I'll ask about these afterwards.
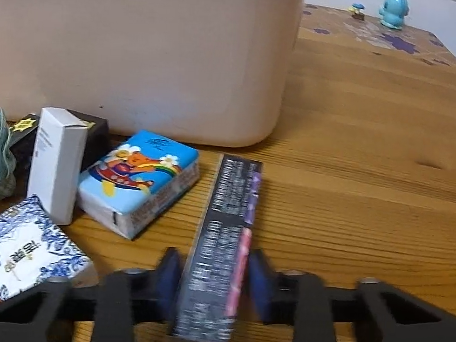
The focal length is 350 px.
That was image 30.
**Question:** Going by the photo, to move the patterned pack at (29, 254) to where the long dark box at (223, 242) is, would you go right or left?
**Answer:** Right

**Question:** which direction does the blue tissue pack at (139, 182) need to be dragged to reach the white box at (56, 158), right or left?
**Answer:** Left

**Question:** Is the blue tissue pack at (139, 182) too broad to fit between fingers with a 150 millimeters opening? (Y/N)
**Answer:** N

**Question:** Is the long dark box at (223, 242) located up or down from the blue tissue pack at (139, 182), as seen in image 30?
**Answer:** Down

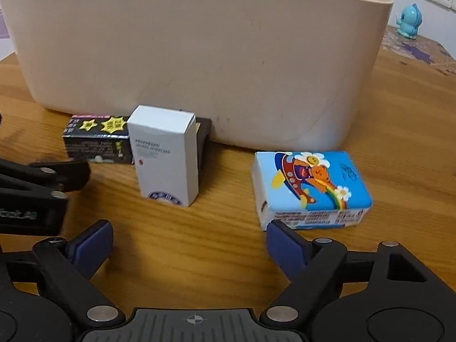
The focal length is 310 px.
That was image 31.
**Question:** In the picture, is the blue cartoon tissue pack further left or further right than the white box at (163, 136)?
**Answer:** Right

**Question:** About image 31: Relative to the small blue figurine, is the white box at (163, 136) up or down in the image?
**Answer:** Down

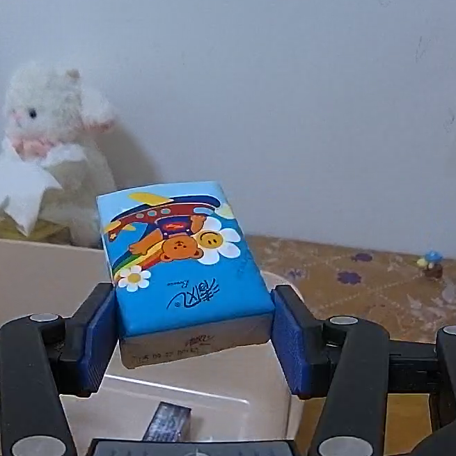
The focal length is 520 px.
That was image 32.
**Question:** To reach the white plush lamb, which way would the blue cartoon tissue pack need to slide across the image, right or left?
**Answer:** Left

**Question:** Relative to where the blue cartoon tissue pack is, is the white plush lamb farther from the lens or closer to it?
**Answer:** Farther

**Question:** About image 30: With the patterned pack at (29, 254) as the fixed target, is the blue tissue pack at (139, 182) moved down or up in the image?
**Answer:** Down

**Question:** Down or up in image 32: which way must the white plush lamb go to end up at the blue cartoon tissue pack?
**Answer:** Down

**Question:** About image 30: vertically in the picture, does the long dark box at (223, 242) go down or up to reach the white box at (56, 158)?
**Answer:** Up

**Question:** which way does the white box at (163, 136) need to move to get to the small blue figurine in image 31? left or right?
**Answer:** Right

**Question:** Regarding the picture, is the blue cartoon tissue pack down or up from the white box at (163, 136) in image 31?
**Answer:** Down

